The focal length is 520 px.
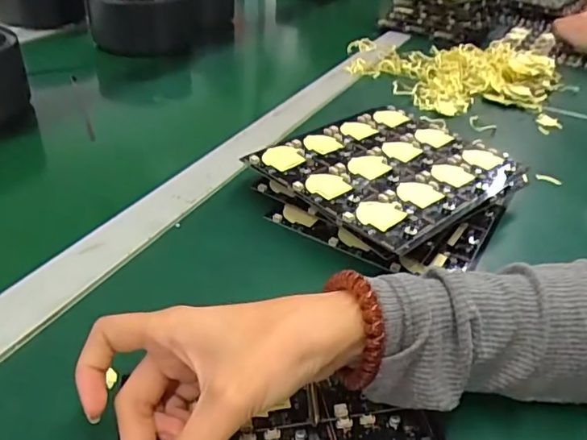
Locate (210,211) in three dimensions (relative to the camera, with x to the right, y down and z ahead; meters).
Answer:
(-0.066, -0.007, 0.416)

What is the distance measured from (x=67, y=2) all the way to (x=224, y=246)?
0.634 metres

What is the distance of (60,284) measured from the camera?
339 millimetres

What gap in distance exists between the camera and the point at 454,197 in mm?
391

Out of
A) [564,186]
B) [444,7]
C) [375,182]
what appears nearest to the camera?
[375,182]

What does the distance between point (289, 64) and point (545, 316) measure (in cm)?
131.5

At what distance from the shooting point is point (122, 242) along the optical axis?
1.227ft

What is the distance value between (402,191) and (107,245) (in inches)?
8.65

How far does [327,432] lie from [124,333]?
114mm

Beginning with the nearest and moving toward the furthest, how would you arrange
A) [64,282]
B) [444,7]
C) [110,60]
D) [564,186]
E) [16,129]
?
[64,282] < [564,186] < [16,129] < [110,60] < [444,7]

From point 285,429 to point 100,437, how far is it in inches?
3.51

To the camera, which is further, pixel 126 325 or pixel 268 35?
pixel 268 35

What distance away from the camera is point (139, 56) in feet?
2.582

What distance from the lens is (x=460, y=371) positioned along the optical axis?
25.0cm

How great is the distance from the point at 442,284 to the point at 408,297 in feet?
0.082

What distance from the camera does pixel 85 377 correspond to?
0.775ft

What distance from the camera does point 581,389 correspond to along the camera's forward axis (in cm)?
27.8

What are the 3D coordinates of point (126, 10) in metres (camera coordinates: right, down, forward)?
(-0.236, -0.297, 0.739)

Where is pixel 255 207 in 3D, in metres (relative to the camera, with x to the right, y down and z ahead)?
(-0.031, -0.010, 0.425)

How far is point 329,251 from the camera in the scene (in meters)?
0.392

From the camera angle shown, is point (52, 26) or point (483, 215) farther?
point (52, 26)

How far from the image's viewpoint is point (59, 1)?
807 mm

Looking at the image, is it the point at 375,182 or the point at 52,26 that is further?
the point at 52,26
